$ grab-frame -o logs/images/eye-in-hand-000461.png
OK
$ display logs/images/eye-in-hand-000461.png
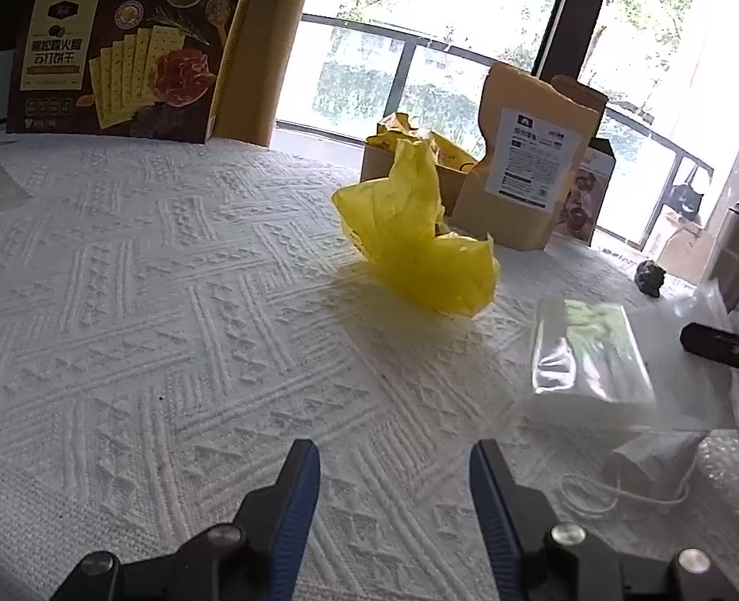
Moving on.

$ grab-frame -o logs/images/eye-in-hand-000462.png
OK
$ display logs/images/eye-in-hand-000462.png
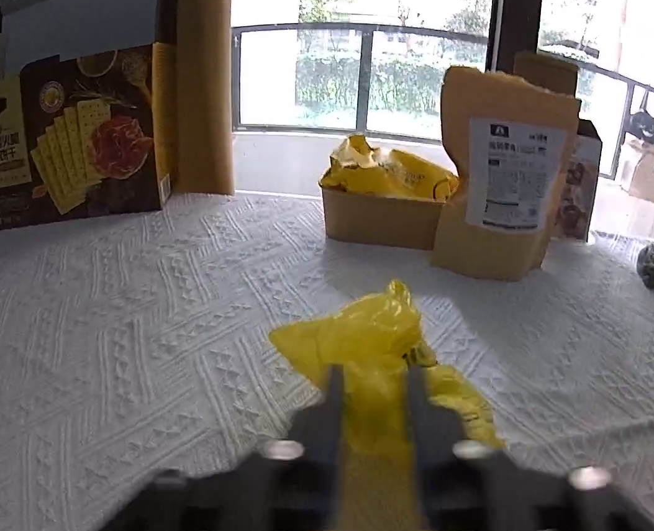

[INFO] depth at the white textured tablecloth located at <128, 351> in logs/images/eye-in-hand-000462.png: 245 mm
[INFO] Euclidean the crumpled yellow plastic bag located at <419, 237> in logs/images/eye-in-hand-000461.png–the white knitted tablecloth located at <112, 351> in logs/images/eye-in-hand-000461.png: 177 mm
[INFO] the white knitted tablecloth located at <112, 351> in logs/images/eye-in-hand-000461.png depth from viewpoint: 175 mm
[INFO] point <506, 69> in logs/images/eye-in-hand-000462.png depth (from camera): 502 mm
